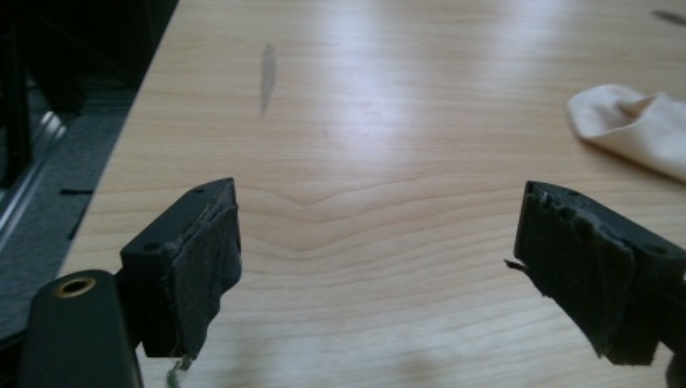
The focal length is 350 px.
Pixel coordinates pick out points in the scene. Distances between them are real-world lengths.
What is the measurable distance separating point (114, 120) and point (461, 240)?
1.256m

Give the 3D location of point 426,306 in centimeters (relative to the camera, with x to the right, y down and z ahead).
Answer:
(3.1, 4.2, 12.9)

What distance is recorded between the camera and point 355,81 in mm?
232

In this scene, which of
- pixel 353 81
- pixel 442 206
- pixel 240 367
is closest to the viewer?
pixel 240 367

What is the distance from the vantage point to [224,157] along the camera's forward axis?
168 millimetres

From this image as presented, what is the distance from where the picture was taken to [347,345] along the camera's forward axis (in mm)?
116

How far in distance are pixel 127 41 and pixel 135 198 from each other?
3.618 ft

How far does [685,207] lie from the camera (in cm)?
18.6

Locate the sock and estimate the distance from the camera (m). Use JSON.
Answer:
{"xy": [631, 126], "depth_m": 0.189}

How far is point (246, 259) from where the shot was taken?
133 millimetres

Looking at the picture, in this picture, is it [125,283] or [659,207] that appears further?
[659,207]

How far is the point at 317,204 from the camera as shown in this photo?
0.156 metres

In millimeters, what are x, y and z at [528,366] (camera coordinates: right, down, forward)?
(64, 59, 119)

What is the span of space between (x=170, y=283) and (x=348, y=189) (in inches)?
4.25

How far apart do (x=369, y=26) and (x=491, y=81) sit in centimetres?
11.2

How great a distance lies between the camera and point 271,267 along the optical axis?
13.2cm

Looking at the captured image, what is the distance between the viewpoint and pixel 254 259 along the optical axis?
0.133 meters

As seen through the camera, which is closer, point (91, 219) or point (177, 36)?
point (91, 219)
